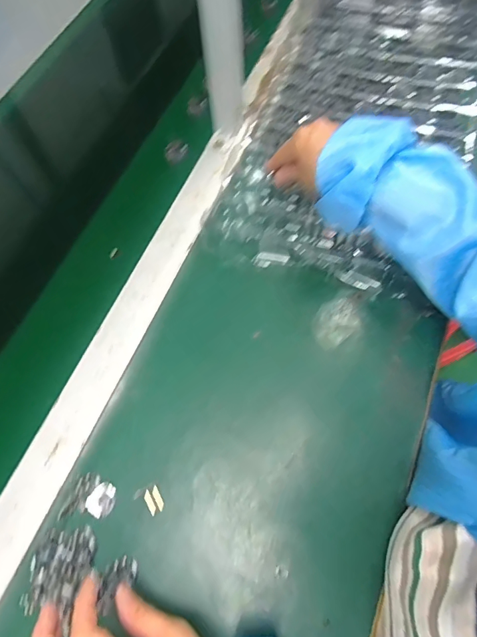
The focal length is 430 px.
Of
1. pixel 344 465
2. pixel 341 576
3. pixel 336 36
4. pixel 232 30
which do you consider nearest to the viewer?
pixel 341 576

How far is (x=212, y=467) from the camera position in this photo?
40.2cm

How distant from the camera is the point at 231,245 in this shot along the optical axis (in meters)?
0.50

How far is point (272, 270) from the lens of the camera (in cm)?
48.6

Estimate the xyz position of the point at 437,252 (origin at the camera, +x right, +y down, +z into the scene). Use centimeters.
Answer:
(18.0, -6.0, 38.4)

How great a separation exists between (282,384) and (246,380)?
0.04 meters

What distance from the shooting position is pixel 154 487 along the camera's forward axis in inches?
15.59

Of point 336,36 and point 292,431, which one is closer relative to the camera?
point 292,431

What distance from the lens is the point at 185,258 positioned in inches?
19.56

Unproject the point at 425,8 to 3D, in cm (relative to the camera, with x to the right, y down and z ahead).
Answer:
(25.4, -42.1, 57.8)

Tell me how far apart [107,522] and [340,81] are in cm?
59.6

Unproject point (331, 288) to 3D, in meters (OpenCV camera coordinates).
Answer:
(0.104, -0.034, 0.473)

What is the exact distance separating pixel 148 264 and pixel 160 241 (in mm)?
33

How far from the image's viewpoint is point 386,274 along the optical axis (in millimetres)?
452

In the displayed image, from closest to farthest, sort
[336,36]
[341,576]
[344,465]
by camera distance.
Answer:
[341,576] < [344,465] < [336,36]

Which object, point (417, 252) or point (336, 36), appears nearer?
point (417, 252)

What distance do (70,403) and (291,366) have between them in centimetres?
22.9

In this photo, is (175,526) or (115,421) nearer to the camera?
(175,526)

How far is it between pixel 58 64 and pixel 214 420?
723mm

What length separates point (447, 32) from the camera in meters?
0.58

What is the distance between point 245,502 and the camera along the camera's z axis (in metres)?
0.39

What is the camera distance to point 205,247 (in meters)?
0.50

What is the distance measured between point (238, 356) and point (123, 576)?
0.22 metres
